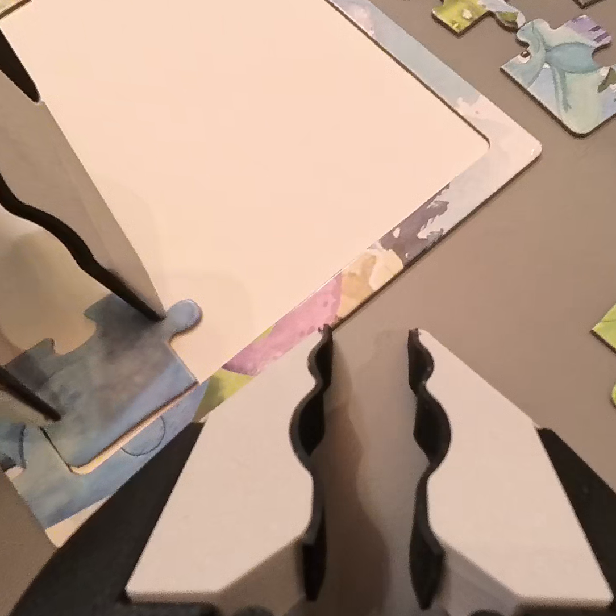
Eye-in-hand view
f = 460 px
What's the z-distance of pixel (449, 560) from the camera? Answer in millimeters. 62 mm
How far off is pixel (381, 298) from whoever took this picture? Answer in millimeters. 161 mm
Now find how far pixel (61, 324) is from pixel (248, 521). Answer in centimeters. 12.7 cm
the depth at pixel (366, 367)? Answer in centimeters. 15.1 cm
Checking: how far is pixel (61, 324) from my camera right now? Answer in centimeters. 17.2 cm
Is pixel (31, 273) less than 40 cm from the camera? Yes
